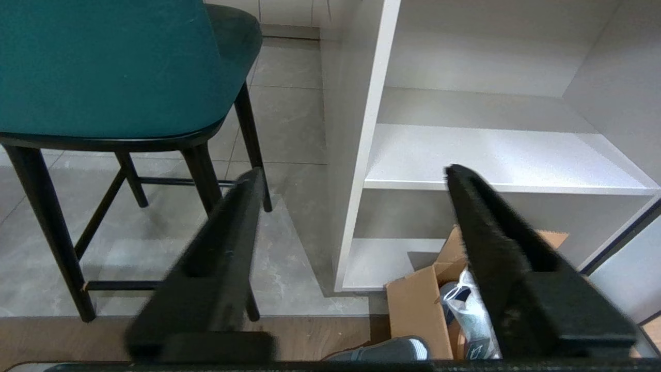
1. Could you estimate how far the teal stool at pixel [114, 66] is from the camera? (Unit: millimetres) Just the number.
351
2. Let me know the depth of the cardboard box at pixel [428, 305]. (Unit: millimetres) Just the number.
657
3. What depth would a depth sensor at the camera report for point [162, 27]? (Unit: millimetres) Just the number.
341
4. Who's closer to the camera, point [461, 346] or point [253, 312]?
point [461, 346]
